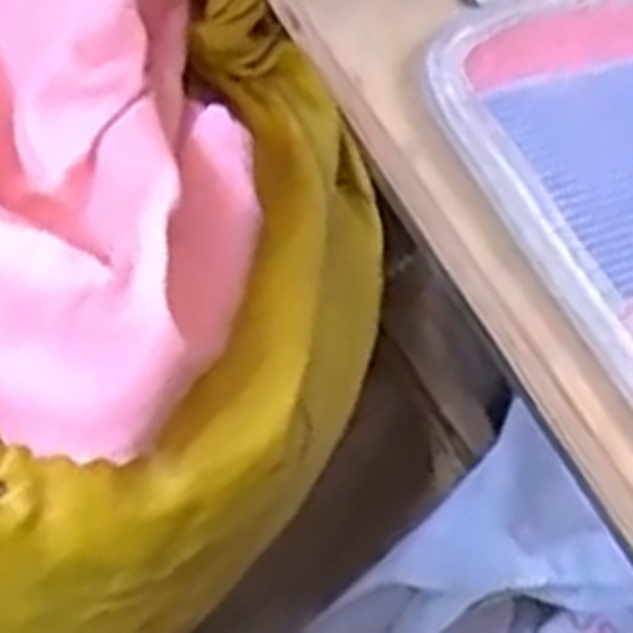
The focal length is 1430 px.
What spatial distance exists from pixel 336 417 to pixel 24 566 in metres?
0.125

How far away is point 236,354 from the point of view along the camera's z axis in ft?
1.617

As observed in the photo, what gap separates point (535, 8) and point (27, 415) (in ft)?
0.710

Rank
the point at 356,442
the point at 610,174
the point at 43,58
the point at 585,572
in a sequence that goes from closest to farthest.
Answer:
the point at 610,174
the point at 43,58
the point at 585,572
the point at 356,442

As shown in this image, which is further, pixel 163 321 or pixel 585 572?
pixel 585 572

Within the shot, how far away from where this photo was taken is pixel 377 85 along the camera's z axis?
1.516ft

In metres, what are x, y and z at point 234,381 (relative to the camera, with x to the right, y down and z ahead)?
(-0.028, 0.022, 0.490)

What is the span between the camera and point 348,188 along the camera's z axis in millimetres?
553

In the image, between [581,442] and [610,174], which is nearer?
[581,442]

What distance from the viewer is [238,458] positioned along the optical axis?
485mm

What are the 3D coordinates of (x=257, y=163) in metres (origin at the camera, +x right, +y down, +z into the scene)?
(-0.021, -0.056, 0.520)

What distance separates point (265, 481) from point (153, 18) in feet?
0.566

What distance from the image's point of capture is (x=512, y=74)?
459mm

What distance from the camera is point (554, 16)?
18.97 inches

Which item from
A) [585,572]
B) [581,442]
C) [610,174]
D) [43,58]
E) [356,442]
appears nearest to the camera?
[581,442]

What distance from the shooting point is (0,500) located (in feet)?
1.538

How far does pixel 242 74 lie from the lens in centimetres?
58.6

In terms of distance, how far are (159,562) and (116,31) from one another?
0.182 meters

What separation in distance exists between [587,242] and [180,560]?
0.181 m

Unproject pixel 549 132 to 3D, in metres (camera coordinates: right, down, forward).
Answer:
(0.070, -0.056, 0.441)

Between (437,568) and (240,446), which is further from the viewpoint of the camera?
(437,568)

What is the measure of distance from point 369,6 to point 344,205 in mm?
85

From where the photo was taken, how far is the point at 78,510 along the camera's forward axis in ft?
1.550
